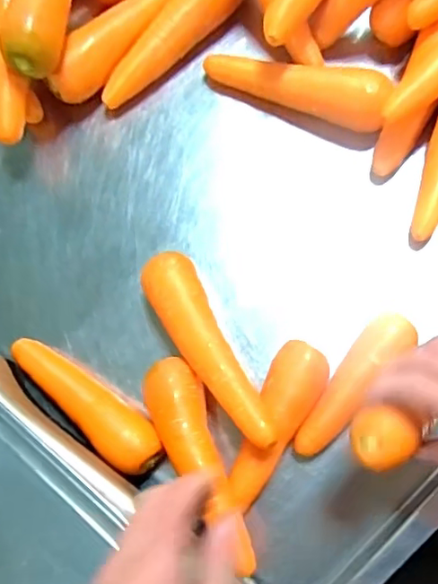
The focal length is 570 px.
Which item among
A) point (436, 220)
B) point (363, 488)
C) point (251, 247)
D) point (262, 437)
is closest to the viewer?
point (262, 437)

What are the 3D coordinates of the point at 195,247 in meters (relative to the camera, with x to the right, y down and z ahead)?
(-0.020, -0.038, 0.556)

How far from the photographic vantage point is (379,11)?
1.820 ft

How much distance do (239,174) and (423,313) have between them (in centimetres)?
21.7

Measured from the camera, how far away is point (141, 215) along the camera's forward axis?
0.571 metres

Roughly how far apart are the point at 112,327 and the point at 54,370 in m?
0.067

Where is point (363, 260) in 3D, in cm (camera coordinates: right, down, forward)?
(13.4, -2.7, 52.4)

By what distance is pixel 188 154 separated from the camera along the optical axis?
580 millimetres

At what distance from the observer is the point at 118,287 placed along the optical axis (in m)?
0.555

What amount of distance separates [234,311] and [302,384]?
0.344 feet

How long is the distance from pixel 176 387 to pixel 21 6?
0.332m

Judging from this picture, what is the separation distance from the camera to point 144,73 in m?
0.592

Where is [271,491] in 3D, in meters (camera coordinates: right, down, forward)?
(0.045, 0.172, 0.469)

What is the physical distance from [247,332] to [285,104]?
0.702 ft

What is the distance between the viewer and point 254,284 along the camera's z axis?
0.533 m

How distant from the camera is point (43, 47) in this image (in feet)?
1.787

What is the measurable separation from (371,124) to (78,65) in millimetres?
269

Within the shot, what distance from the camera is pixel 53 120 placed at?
62.2cm

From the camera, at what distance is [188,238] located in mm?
559

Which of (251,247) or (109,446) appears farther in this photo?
(251,247)

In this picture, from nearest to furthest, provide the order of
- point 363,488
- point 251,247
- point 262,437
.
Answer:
point 262,437 → point 251,247 → point 363,488

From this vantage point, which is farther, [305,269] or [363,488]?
[363,488]
